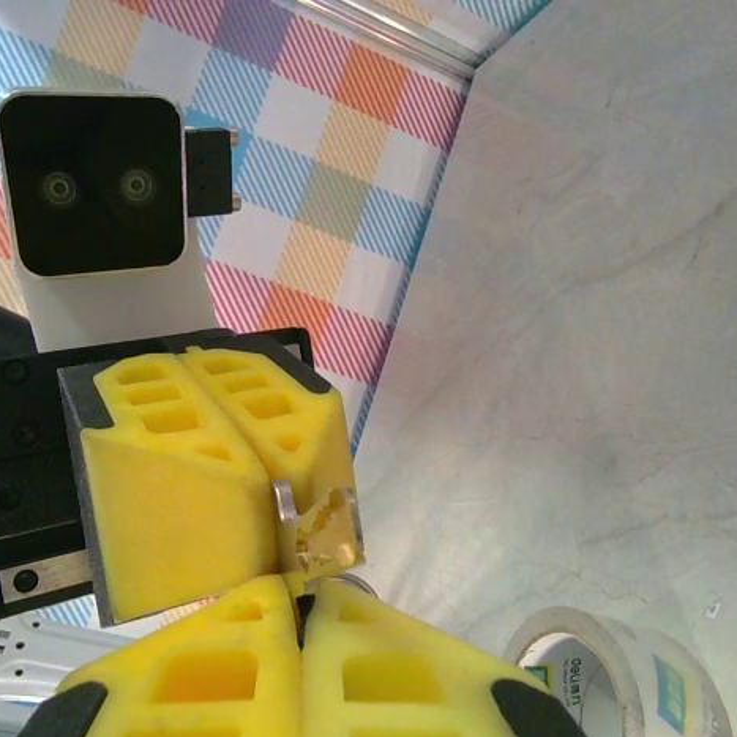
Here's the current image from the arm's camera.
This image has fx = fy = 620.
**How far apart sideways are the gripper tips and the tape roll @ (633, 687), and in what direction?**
14.7 cm to the right

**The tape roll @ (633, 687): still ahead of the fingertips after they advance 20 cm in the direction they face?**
no

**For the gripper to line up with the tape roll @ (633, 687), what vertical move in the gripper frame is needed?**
16.3 cm down

